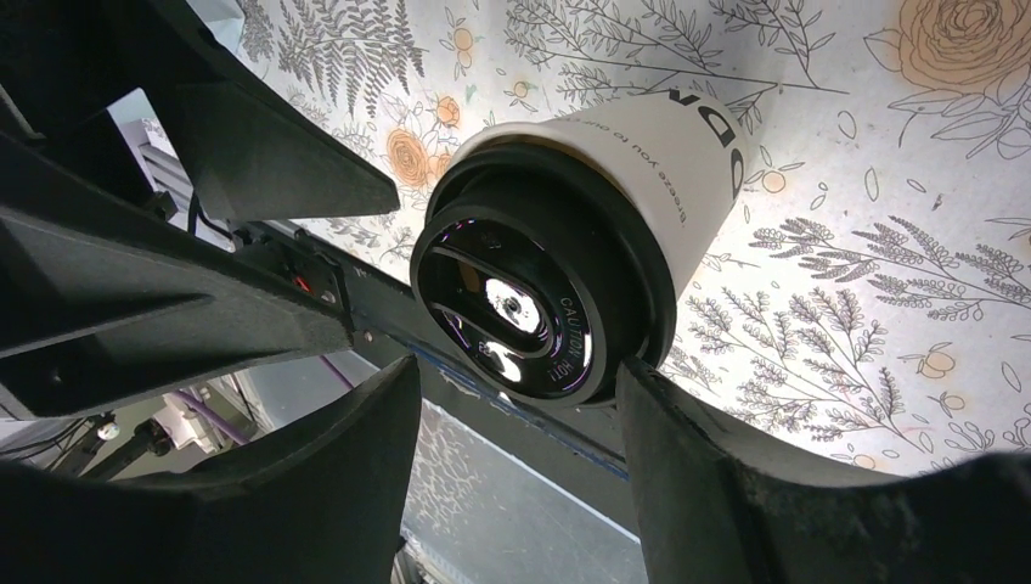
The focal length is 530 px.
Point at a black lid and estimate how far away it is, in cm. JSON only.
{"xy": [542, 282], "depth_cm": 14.0}
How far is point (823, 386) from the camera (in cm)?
25.0
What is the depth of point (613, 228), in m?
0.136
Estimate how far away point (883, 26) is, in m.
0.173
